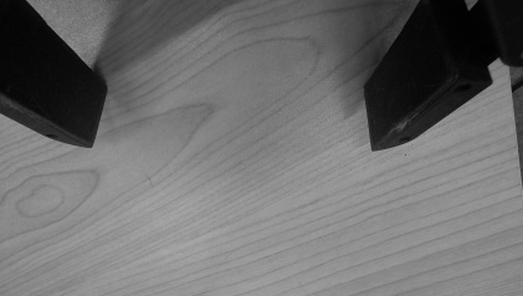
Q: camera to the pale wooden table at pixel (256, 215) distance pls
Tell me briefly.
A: 123 mm, roughly.
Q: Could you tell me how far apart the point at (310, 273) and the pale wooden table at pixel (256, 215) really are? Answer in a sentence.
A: That's roughly 46 mm.
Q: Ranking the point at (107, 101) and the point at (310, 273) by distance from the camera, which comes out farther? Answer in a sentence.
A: That's the point at (310, 273).
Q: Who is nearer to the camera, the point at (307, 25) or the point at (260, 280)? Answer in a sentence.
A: The point at (307, 25) is in front.
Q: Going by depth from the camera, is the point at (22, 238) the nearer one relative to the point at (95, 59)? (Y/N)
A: N
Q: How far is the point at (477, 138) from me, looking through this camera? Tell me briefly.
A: 109 mm or so.
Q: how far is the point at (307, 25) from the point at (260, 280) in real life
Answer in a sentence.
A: My estimate is 122 mm.
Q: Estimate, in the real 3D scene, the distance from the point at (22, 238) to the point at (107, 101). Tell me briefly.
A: About 87 mm apart.
